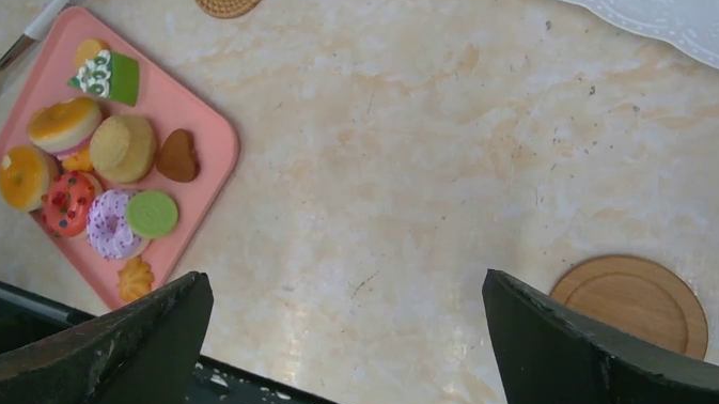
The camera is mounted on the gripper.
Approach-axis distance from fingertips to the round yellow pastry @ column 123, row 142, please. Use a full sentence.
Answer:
The approach-axis offset between the TCP and the round yellow pastry @ column 123, row 142 is 242 millimeters.
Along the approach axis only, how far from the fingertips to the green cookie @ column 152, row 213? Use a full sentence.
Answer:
Along where the gripper points, the separation between its tips and the green cookie @ column 152, row 213 is 191 millimeters.
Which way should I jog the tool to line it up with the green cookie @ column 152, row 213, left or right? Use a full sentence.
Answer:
Relative to the end effector, the green cookie @ column 152, row 213 falls on the left.
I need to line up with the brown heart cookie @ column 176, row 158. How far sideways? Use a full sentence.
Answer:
The side offset from the fingertips to the brown heart cookie @ column 176, row 158 works out to 163 millimeters left.
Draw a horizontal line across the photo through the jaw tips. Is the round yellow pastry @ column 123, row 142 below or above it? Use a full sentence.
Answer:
In the photo, the round yellow pastry @ column 123, row 142 is above the jaw tips.
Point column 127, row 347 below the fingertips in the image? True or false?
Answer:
True.
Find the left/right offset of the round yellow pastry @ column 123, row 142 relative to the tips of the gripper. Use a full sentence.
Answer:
The left-right offset of the round yellow pastry @ column 123, row 142 with respect to the end effector is 210 millimeters left.
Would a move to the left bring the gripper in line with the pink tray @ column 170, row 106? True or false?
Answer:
true
